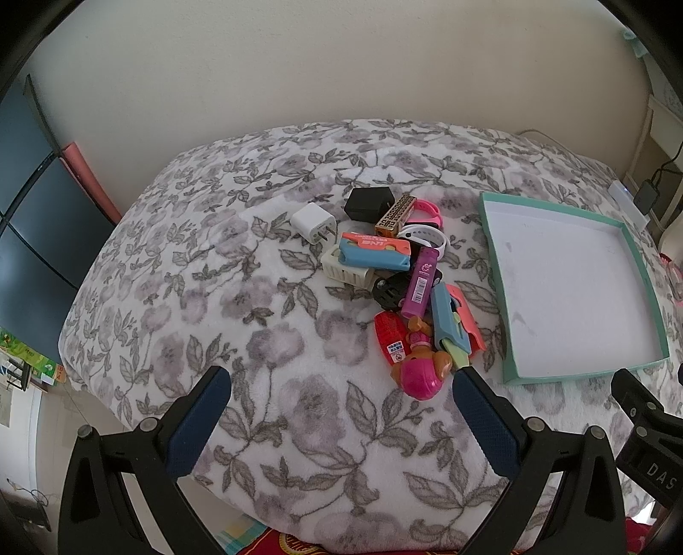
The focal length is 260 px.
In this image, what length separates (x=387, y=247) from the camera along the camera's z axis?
24.9cm

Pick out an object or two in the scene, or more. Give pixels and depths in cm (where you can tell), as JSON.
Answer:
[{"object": "purple tube", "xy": [421, 284], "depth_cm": 22.4}, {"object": "white charger", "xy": [313, 222], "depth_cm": 30.6}, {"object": "floral blanket", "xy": [256, 299], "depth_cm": 28.9}, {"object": "blue-and-coral toy", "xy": [455, 327], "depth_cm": 19.4}, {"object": "dark screen", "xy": [30, 222]}, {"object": "empty teal-rimmed shallow box", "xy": [632, 243]}]

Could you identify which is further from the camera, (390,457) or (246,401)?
(246,401)

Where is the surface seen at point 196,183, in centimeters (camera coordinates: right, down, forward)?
(-32.1, -24.6, 48.6)

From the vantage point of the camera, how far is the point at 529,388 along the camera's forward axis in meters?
0.188

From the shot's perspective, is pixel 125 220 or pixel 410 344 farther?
pixel 125 220

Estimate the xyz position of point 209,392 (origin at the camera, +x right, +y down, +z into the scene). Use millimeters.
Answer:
(-50, 38, 86)

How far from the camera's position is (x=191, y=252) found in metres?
0.353

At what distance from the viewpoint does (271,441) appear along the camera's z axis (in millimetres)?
208

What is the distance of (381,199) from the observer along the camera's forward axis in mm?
290

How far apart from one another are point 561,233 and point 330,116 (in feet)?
1.772

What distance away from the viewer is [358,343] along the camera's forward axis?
24.6 cm

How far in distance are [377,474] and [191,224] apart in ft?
1.509

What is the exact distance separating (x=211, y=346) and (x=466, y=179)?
0.417 meters

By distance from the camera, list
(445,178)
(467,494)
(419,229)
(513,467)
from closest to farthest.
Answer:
1. (513,467)
2. (467,494)
3. (419,229)
4. (445,178)

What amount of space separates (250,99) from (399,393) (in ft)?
2.341

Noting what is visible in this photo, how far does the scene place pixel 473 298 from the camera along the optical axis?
0.812 ft

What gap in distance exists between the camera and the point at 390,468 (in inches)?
7.13
